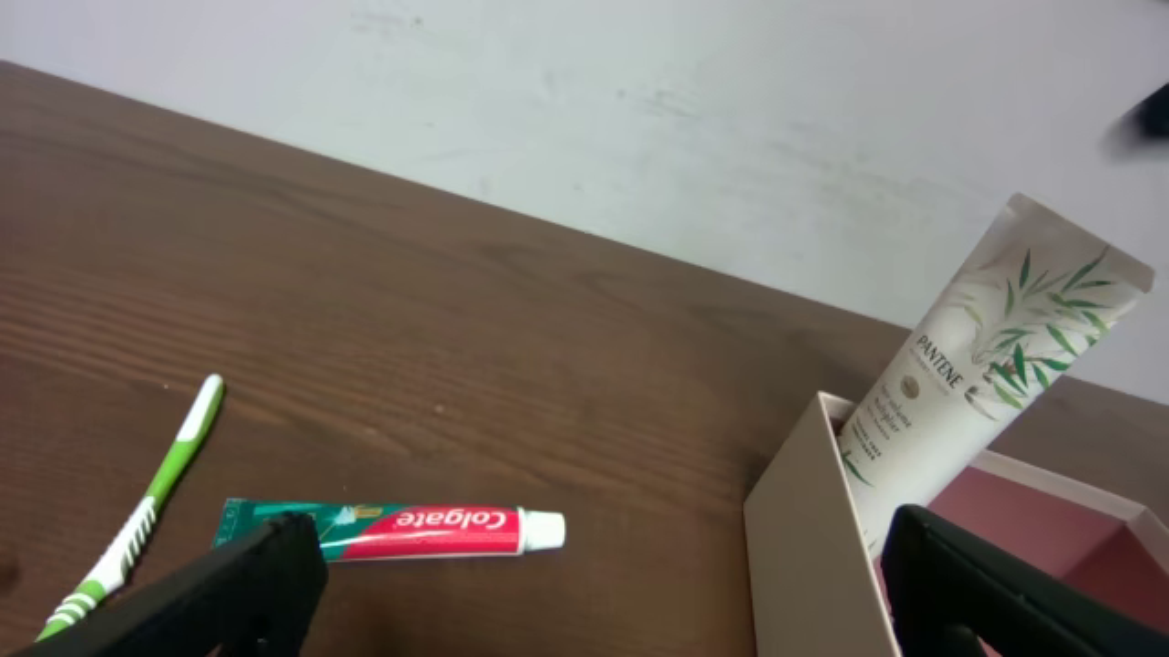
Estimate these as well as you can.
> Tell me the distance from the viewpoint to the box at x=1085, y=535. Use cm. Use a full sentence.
In this image, the depth of the box at x=1085, y=535 is roughly 33.2 centimetres.
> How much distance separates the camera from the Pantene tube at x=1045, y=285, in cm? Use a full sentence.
In this image, the depth of the Pantene tube at x=1045, y=285 is roughly 22.4 centimetres.
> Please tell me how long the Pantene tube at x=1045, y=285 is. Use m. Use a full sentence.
Based on the photo, the length of the Pantene tube at x=1045, y=285 is estimated at 0.133 metres.
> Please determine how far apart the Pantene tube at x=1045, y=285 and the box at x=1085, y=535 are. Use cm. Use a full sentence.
The estimated distance from the box at x=1085, y=535 to the Pantene tube at x=1045, y=285 is 20.2 centimetres.
